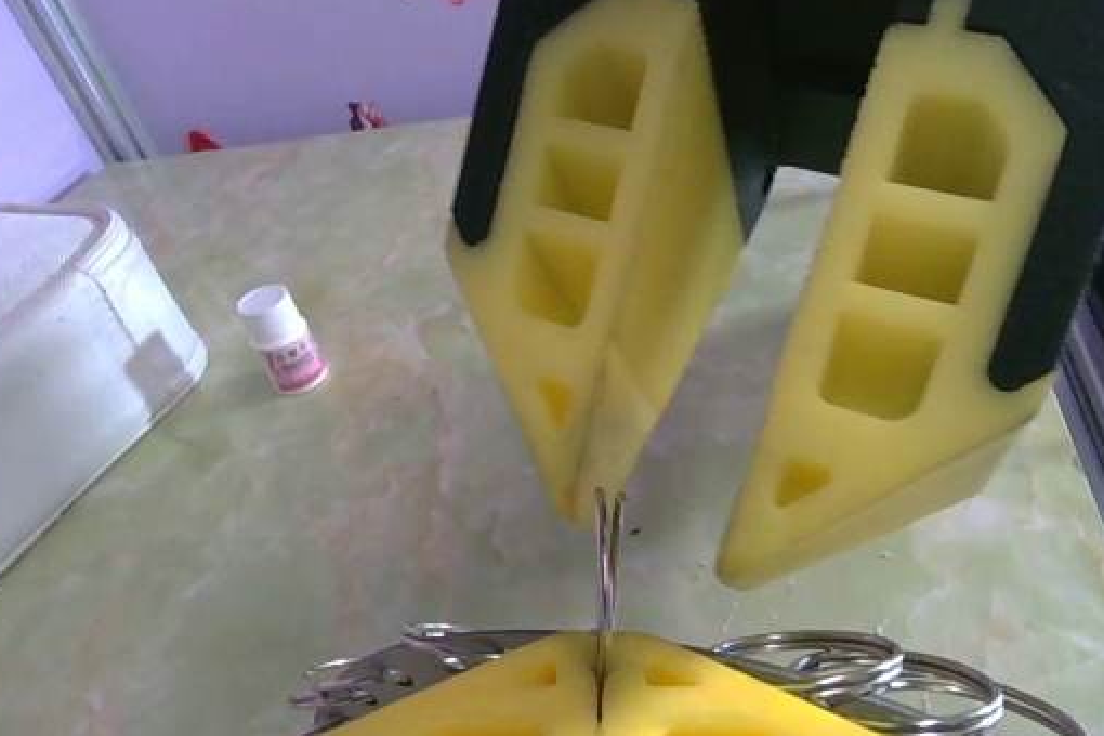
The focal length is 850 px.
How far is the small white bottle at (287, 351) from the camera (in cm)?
41.7
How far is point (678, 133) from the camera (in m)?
0.10
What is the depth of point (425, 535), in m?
0.34
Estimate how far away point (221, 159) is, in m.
0.72
